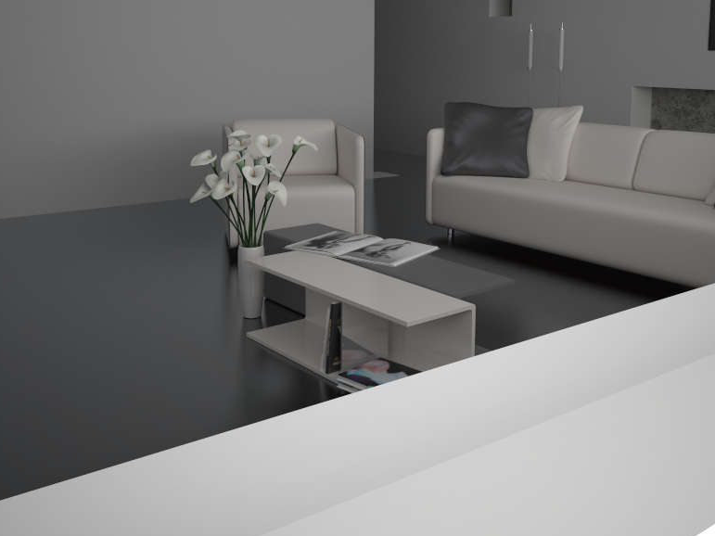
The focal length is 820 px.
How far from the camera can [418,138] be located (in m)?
8.89

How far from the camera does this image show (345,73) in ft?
22.7

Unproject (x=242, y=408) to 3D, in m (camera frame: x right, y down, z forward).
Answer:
(-0.36, 0.44, 2.70)

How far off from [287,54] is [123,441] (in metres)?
4.62

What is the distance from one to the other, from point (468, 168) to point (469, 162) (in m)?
0.03

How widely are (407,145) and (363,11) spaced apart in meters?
2.40

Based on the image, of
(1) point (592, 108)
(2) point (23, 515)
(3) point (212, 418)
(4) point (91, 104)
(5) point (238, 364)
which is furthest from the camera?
(1) point (592, 108)

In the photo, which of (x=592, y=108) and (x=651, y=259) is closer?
(x=651, y=259)

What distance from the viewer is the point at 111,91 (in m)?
5.81

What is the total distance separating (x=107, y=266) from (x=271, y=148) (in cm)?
160

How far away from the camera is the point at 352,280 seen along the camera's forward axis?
2.96 metres

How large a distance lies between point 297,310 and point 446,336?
985 millimetres

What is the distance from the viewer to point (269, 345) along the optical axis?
321 centimetres

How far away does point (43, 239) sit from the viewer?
16.4ft

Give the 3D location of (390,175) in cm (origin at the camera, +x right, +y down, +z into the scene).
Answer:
(31, -85, 748)

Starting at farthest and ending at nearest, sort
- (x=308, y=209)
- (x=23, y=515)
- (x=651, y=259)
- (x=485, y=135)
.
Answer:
(x=485, y=135) → (x=308, y=209) → (x=651, y=259) → (x=23, y=515)

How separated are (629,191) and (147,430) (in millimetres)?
3014

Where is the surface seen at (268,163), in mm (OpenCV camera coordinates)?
(-363, -425, 3324)

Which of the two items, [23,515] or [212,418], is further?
[212,418]

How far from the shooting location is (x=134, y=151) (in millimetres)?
6005

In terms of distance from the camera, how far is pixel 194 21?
6.03 meters

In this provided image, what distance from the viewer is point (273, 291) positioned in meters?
3.76

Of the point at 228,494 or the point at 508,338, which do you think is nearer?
the point at 228,494
